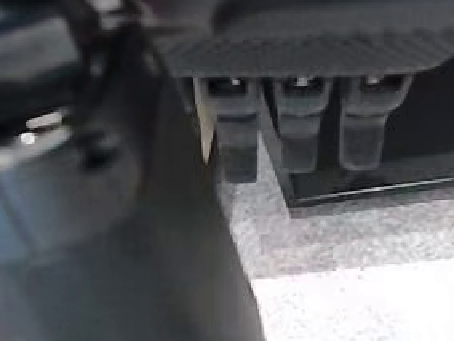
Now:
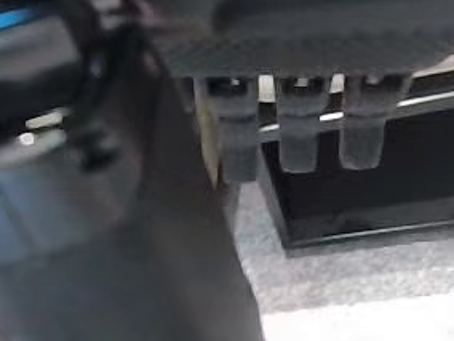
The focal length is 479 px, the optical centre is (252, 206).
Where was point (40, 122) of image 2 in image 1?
on the gripper
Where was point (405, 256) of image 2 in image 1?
[423, 216]
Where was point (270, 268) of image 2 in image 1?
[274, 228]
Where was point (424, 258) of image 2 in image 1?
[445, 217]
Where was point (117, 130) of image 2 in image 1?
on the gripper
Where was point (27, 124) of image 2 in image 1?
on the gripper
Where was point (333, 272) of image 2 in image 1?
[343, 233]
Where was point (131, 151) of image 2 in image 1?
on the gripper
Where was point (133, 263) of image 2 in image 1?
on the gripper
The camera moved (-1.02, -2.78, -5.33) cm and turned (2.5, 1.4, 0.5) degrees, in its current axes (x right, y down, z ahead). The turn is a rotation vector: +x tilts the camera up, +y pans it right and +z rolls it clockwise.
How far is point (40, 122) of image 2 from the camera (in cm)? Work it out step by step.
In image 1: it moves with the camera, so can't triangulate
Depth by eye: about 4.9 cm
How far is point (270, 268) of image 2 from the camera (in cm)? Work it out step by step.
In image 1: (274, 228)
Lens distortion: small
Without the rotation = (274, 228) rotated by (-2.5, -1.4, -0.5) degrees = (263, 249)
Disparity in y = 249 - 268 = -19 px
Pixels from centre = 249 - 206 = 43 px
Depth = (focal length * move down - pixels from centre * move ahead) / disparity = (479 * (-2.78) - 43 * (-5.33)) / (-19) = (-1331.62 - (-229.19)) / (-19) = -1102.43 / (-19) = 58.0 cm
